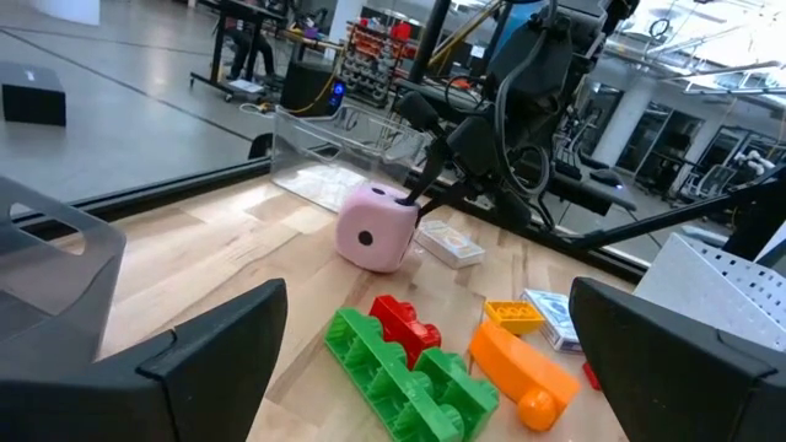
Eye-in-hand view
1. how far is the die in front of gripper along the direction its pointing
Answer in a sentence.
Along the gripper's pointing direction, the die lies ahead of the fingertips by 30.5 centimetres.
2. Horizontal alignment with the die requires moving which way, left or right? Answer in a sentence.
Aligning the TCP with the die requires a shift to the left.
